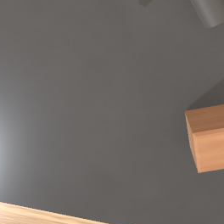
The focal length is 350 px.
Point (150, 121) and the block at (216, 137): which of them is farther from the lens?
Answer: Point (150, 121)
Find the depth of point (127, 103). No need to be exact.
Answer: 173 mm
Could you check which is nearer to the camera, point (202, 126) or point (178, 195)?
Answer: Point (202, 126)
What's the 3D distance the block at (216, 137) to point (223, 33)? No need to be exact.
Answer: 48 mm
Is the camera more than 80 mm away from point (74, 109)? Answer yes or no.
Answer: Yes
